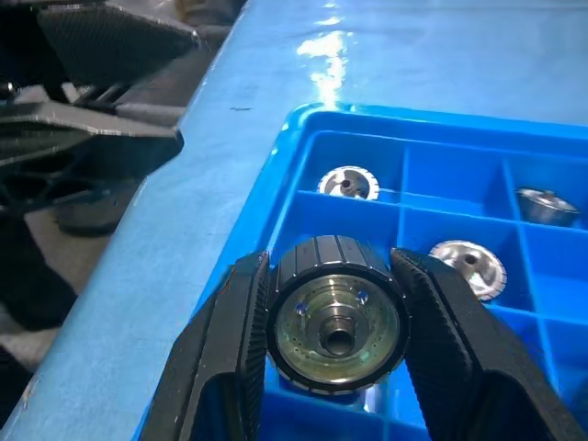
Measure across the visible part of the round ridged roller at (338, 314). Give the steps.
Actual size ≈ 3.8 cm
Edge pixels: (338, 236), (338, 393)
Size in the image = 393 − 236 = 157 px
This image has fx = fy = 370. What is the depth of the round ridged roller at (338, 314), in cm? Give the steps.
Depth = focal length × actual size / size in the image = 370 × 3.8 / 157 = 9.0 cm
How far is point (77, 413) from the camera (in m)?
0.160
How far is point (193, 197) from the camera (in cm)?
25.1
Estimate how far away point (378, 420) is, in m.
0.115
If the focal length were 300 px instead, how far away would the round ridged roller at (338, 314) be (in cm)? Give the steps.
Depth = focal length × actual size / size in the image = 300 × 3.8 / 157 = 7.3 cm
